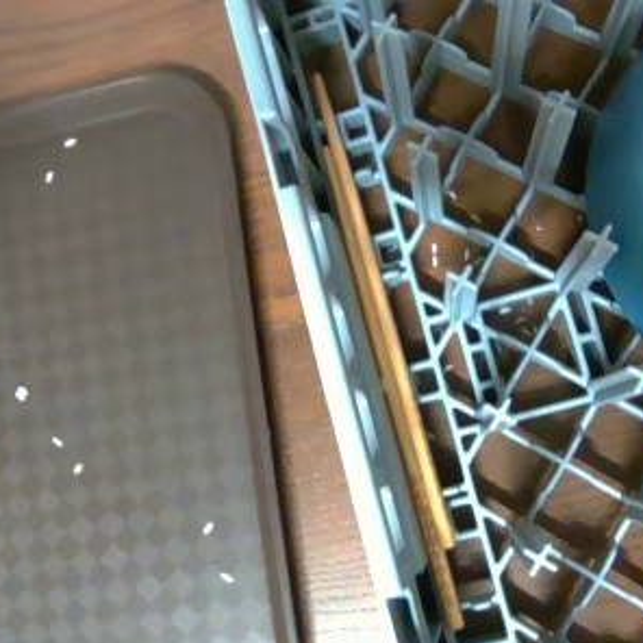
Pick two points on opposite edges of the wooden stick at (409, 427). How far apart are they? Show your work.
Real size: about 27.7 cm
Edge pixels: (315, 75), (462, 622)
Apparent size = sqrt((462 - 315)^2 + (622 - 75)^2) = 566 px
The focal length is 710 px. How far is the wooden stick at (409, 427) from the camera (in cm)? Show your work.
Depth = focal length * real size / apparent size = 710 * 27.7 / 566 = 34.7 cm
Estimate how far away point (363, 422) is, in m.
0.272
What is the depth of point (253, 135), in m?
0.380
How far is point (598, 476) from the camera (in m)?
0.321
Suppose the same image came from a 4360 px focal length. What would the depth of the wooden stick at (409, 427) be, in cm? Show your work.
Depth = focal length * real size / apparent size = 4360 * 27.7 / 566 = 213.4 cm
